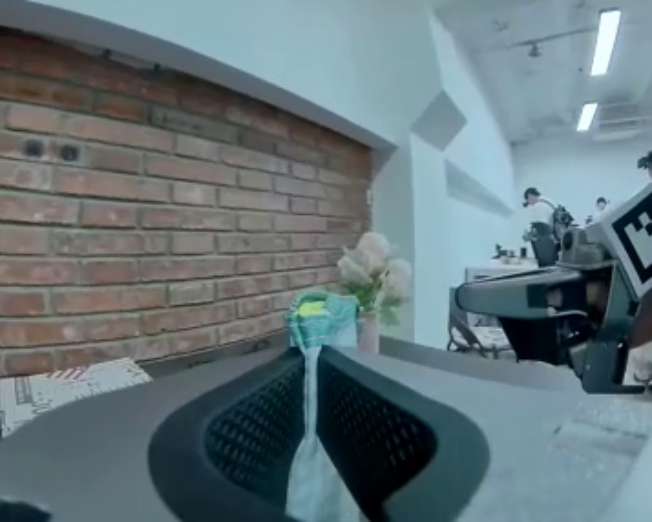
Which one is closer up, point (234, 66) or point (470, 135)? point (234, 66)
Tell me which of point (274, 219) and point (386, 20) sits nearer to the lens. point (274, 219)
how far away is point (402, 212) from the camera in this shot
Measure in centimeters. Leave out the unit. 109.0
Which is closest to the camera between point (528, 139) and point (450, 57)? point (450, 57)
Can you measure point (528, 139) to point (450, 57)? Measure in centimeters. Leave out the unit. 395.9
